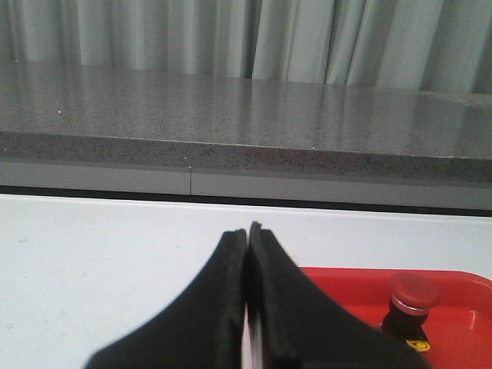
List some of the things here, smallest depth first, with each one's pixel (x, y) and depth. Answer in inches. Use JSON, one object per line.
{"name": "red plastic tray", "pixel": [458, 330], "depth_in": 14.6}
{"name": "gray curtain", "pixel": [438, 45], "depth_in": 46.6}

